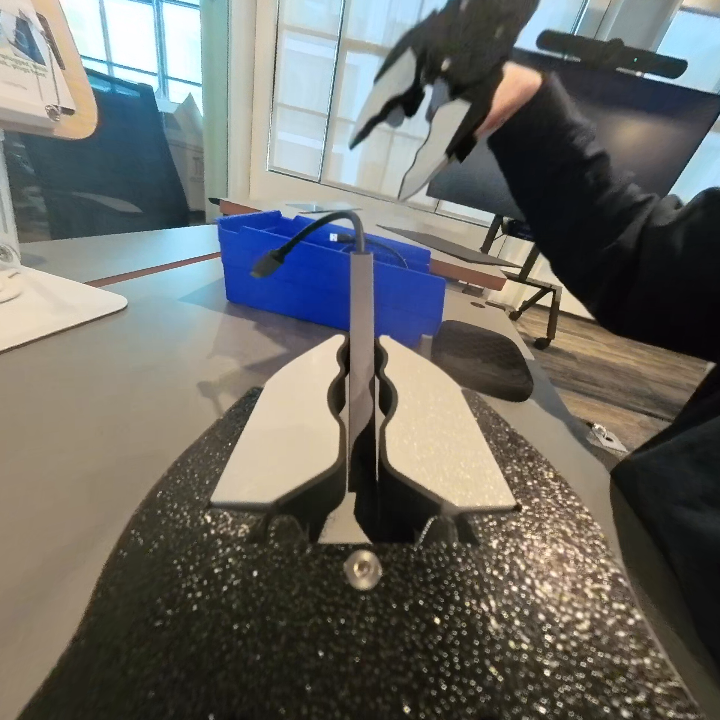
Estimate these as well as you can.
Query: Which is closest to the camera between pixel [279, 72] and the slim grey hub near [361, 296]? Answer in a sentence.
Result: Weighing pixel [279, 72] against the slim grey hub near [361, 296] for camera distance, the nearer is the slim grey hub near [361, 296].
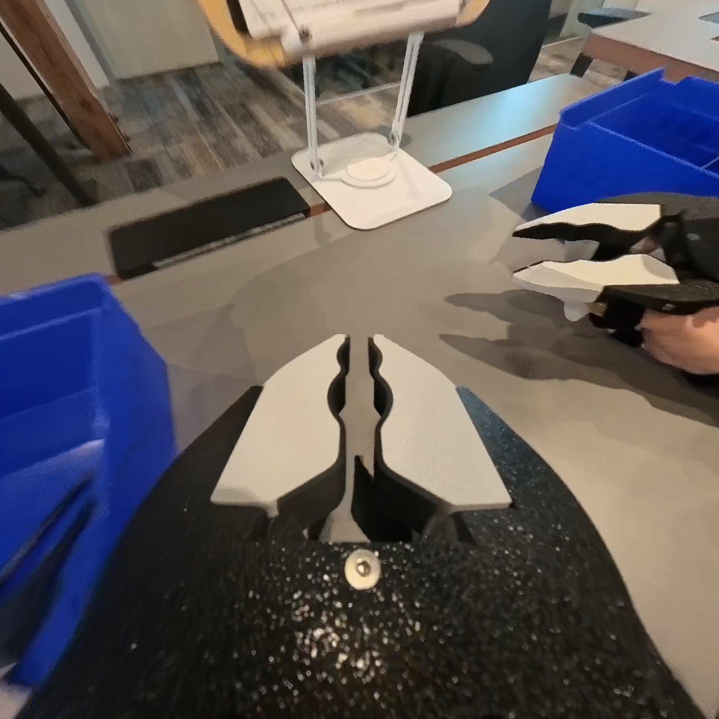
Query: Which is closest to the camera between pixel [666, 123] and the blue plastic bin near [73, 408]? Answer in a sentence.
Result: Weighing pixel [666, 123] against the blue plastic bin near [73, 408] for camera distance, the nearer is the blue plastic bin near [73, 408].
